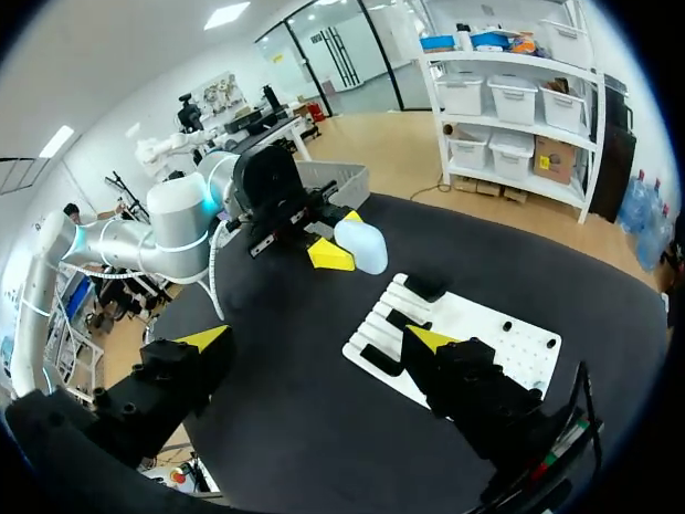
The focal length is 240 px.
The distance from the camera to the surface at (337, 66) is 3.00 meters.
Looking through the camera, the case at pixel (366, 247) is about 0.19 meters away.
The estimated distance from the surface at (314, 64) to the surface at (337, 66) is 0.51 meters.
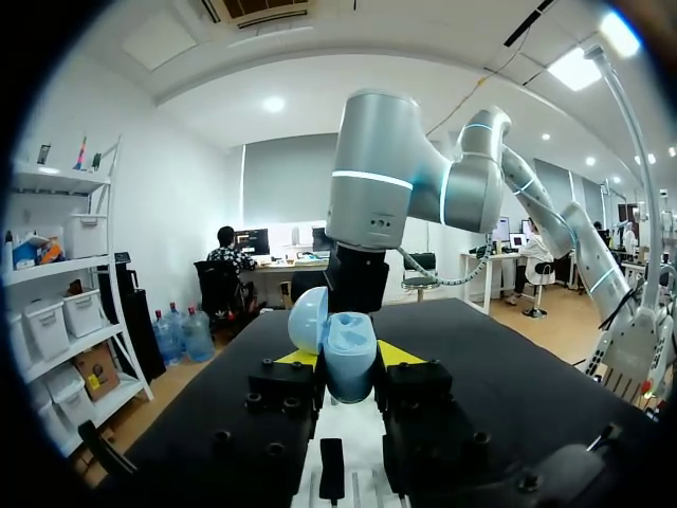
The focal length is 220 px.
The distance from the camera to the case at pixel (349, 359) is 0.09 meters.
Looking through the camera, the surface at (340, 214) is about 0.24 meters away.
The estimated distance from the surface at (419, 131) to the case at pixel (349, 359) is 0.23 meters.
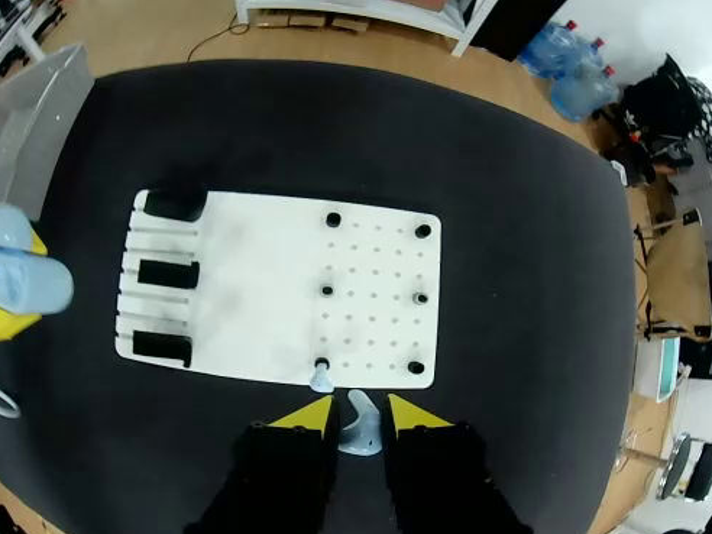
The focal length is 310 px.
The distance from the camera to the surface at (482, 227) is 0.29 meters.
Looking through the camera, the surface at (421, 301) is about 0.26 meters away.
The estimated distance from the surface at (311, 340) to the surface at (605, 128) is 2.36 meters.
